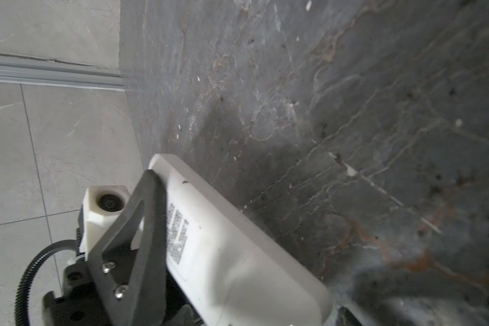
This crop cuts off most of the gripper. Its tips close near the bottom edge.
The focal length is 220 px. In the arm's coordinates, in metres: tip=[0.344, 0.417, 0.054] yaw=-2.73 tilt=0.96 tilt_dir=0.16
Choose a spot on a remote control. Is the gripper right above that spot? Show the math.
Remote control: at (236, 266)
Spot straight below the gripper: (262, 316)
Gap right in the picture ≈ -0.013 m
Gap up in the picture ≈ 0.019 m
Picture right, in the arm's axes = (cos(yaw), sin(yaw)) = (cos(-2.73), sin(-2.73)) = (-0.916, -0.400)
Picture up, in the arm's axes = (-sin(yaw), cos(yaw)) = (0.400, -0.916)
Move = gap right * picture right + gap up * picture up = -0.013 * (-0.916, -0.400) + 0.019 * (0.400, -0.916) = (0.020, -0.012) m
Goal = tip + move = (0.344, 0.417) + (0.020, -0.012) = (0.364, 0.405) m
Distance to move = sqrt(0.020^2 + (-0.012)^2) = 0.023 m
Lined up (within 0.02 m)? 0.023 >= 0.02, so no
